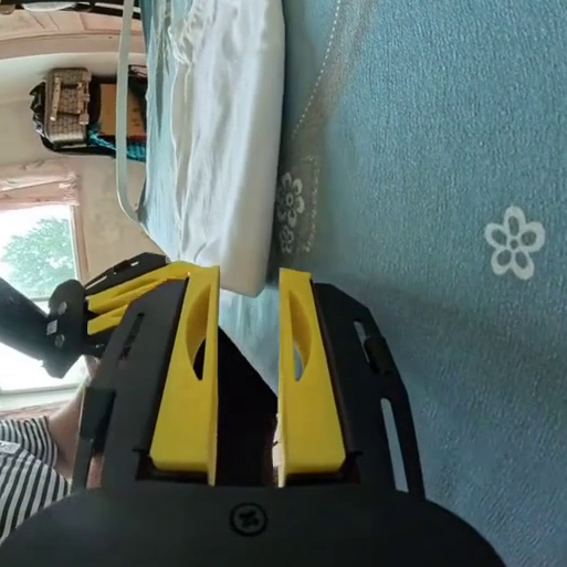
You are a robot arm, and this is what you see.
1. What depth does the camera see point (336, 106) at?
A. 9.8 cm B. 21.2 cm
B
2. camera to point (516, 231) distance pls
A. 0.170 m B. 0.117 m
B
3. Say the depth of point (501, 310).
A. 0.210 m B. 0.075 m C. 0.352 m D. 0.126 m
D
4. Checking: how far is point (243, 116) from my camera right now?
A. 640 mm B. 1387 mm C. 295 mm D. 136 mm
C
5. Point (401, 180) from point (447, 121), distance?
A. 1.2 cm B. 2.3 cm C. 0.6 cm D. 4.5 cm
D
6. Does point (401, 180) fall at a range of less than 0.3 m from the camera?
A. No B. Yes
B
